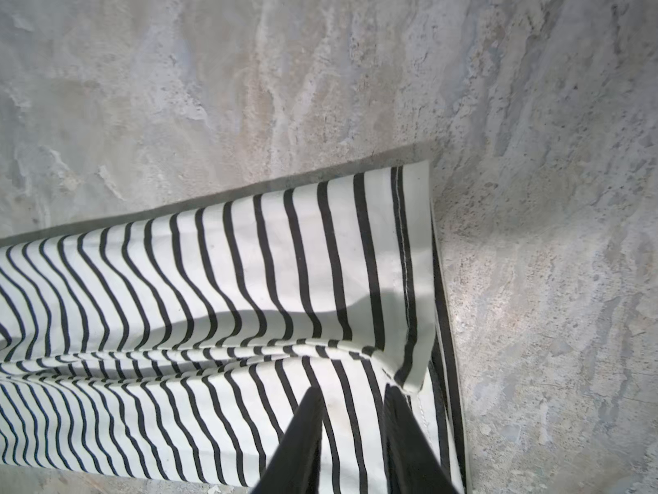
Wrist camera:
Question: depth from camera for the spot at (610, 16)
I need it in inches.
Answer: About 3.7 inches from the camera.

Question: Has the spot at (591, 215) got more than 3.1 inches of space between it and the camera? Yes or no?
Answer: yes

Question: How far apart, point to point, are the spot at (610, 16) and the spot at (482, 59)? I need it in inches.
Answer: About 1.7 inches apart.

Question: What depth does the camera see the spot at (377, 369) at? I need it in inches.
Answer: I'd say 6.1 inches.

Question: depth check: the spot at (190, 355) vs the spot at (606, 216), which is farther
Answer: That's the spot at (190, 355).

